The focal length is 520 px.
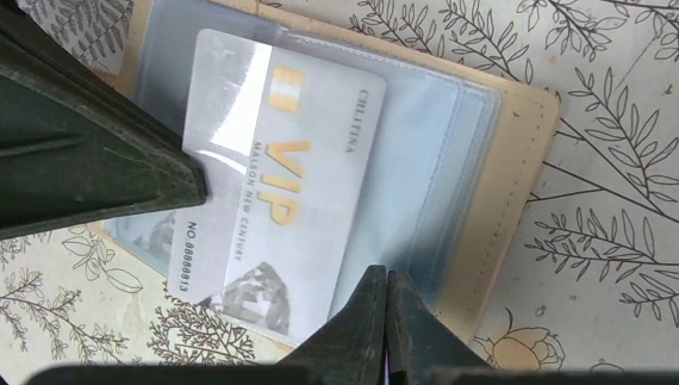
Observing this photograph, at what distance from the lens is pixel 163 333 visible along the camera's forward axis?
203mm

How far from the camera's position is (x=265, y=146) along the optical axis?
0.151 metres

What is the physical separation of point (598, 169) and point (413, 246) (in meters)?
0.054

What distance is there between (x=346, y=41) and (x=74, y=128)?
8.2 centimetres

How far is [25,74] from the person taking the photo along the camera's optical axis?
14.5 centimetres

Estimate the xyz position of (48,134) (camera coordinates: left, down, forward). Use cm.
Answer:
(8.1, -1.6, 15.4)

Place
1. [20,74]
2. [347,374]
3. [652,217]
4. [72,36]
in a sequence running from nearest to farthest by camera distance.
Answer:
1. [347,374]
2. [652,217]
3. [20,74]
4. [72,36]

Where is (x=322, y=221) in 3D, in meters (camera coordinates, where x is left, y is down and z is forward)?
(0.005, 0.008, 0.152)

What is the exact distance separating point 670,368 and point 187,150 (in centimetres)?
14.5

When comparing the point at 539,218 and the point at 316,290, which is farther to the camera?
the point at 316,290

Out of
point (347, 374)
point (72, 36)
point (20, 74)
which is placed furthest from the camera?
point (72, 36)

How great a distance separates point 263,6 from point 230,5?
1.1cm

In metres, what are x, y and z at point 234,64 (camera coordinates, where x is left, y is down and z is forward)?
(0.029, -0.035, 0.149)

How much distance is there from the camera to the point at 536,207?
13.6cm

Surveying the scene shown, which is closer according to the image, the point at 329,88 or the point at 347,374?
the point at 347,374

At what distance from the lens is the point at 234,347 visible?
0.186 m

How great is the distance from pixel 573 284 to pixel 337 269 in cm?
6.7

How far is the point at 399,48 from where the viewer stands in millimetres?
156

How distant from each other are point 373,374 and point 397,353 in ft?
0.036

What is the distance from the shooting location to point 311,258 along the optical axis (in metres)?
0.156

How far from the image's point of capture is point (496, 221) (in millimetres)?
137

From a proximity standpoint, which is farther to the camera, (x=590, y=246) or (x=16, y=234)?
(x=16, y=234)

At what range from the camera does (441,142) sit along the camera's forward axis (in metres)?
0.139
